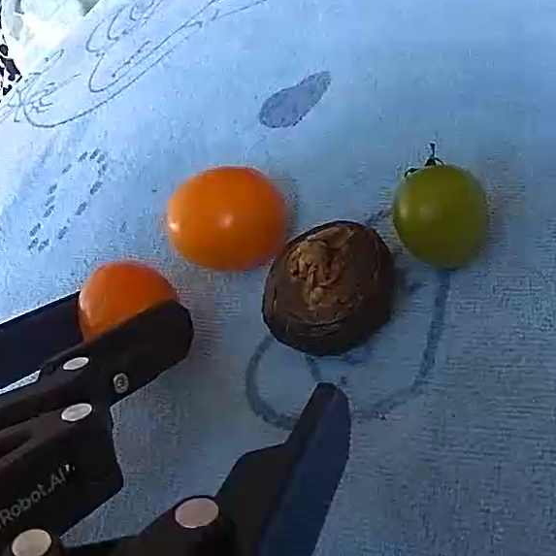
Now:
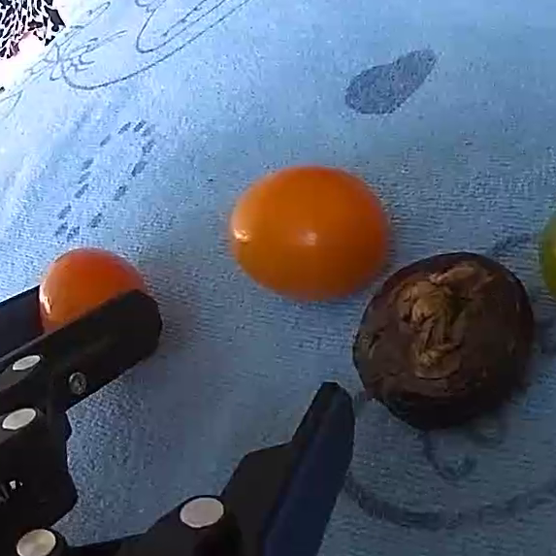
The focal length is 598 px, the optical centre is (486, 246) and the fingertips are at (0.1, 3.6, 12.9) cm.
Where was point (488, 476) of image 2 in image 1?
[358, 387]
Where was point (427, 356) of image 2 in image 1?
[312, 298]
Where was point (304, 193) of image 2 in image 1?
[219, 187]
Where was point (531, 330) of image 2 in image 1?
[392, 276]
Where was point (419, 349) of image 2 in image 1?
[306, 293]
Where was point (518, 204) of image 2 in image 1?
[389, 184]
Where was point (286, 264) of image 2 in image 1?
[209, 243]
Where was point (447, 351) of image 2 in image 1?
[325, 290]
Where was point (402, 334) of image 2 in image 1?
[294, 284]
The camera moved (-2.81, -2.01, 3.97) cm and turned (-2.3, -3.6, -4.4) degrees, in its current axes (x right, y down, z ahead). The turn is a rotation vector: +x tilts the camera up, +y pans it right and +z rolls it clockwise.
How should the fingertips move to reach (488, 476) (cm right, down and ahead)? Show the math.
Match in image 1: (358, 387)
Lens distortion: large, but it has little effect on this depth
Without the rotation = (358, 387) rotated by (2.3, 3.6, 4.4) degrees = (388, 352)
Shift in y = 352 − 476 = -124 px
Pixels from centre = 352 − 246 = 106 px
Depth = (focal length × move down − pixels from centre × move ahead) ÷ shift = (598 × (-2.01) − 106 × 3.97) ÷ (-124) = (-1201.98 − 420.82) ÷ (-124) = -1622.8 ÷ (-124) = 13.1 cm
Right of the camera ≈ 0.0 cm
Down from the camera ≈ 5.3 cm
Offset = (right, down, depth) − fingertips = (0.0, 5.3, 13.1) − (0.1, 3.6, 12.9) = (-0.1, 1.7, 0.2) cm
Would closing now pinch that exact spot? maybe
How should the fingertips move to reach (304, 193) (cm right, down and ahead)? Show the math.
Match in image 1: (219, 187)
Lens distortion: too large to triangulate
Estimated depth ≈ 14.6 cm
Right of the camera ≈ -4.6 cm
Down from the camera ≈ -1.3 cm
Offset = (right, down, depth) − fingertips = (-4.6, -1.3, 14.6) − (0.1, 3.6, 12.9) = (-4.7, -4.9, 1.7) cm
Would closing now pinch that exact spot? no
